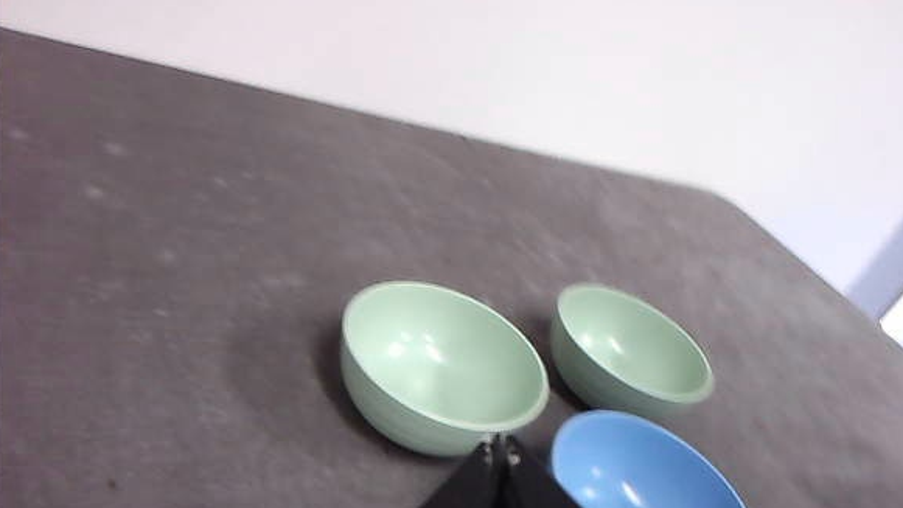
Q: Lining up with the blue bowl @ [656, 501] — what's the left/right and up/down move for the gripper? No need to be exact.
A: I'd say 105 mm right and 208 mm down.
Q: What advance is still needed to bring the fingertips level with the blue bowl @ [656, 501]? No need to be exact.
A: Roughly 285 mm ahead of the tips.
